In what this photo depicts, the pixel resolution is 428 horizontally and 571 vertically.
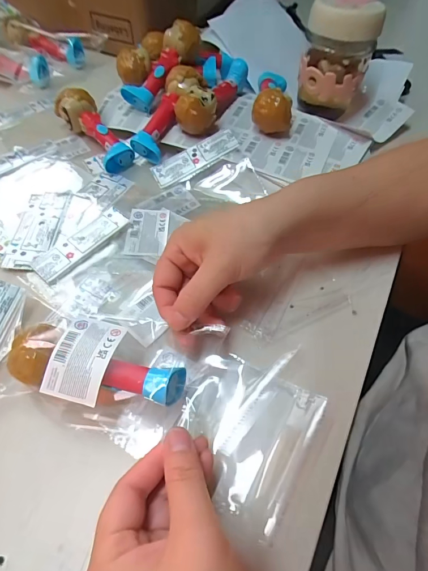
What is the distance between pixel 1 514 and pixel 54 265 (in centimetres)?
19.1

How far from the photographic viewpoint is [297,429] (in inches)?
9.82

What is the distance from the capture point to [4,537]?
0.714 ft

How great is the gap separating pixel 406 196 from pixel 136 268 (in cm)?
25.0

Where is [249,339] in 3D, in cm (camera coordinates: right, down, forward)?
(3.0, 4.5, 29.2)

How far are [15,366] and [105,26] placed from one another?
1.688 ft

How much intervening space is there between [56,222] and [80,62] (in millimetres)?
310

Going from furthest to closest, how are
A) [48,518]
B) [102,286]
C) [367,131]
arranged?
[367,131], [102,286], [48,518]

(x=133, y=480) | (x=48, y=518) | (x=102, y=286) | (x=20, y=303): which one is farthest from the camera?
(x=102, y=286)

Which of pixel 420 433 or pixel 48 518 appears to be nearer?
pixel 48 518

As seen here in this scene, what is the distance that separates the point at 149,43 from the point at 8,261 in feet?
1.10

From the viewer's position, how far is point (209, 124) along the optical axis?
396 mm

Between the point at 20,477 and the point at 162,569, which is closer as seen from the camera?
the point at 162,569

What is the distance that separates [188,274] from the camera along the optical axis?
0.924 feet

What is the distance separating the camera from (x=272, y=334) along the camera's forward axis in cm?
29.6

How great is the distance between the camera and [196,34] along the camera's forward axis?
43.3cm

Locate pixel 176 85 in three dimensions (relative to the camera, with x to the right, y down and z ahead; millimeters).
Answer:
(-44, -233, 405)

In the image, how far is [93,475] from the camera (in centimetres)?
24.1

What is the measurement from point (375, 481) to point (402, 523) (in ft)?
0.12

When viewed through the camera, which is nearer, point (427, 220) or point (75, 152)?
point (427, 220)

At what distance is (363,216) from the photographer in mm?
294

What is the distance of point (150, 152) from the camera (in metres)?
0.39

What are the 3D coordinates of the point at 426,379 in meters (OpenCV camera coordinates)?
(0.218, 0.096, 0.357)
